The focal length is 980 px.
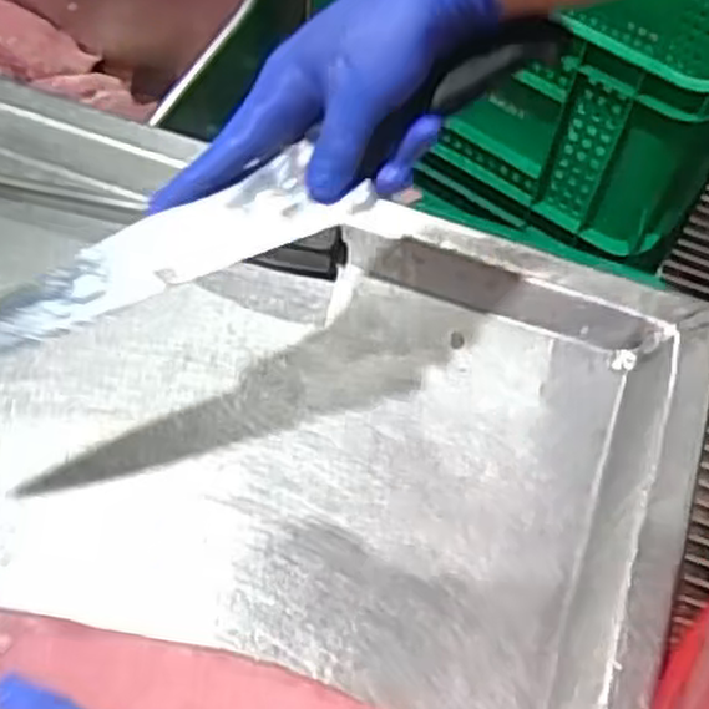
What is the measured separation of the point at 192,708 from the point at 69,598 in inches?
4.89

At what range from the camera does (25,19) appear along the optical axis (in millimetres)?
1518

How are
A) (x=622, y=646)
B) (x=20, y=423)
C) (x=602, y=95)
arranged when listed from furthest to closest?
(x=602, y=95) → (x=20, y=423) → (x=622, y=646)

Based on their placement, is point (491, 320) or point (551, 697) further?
point (491, 320)

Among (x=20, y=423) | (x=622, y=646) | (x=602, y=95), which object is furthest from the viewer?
(x=602, y=95)

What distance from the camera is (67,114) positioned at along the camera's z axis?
69.3 centimetres

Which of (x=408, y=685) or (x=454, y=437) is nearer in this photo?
(x=408, y=685)

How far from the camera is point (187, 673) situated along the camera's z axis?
476mm

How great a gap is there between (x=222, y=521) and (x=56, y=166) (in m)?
0.288

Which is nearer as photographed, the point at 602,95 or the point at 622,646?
the point at 622,646

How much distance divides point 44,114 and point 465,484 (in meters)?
0.396

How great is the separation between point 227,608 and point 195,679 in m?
0.072

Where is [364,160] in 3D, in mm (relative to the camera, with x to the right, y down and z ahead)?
(5, -91, 459)

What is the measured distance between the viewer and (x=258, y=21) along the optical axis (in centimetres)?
122.2

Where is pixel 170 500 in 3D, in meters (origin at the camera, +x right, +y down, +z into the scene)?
(-0.109, 0.086, 0.584)

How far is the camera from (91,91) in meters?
1.529

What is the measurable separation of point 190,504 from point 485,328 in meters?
0.223

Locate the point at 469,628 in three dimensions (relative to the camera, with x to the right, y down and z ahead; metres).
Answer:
(0.063, 0.151, 0.547)

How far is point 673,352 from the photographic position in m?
0.629

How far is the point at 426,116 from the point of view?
45.8 centimetres

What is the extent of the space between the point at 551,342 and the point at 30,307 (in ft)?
1.111

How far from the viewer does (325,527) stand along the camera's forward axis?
22.78 inches

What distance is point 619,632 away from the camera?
52.8 cm
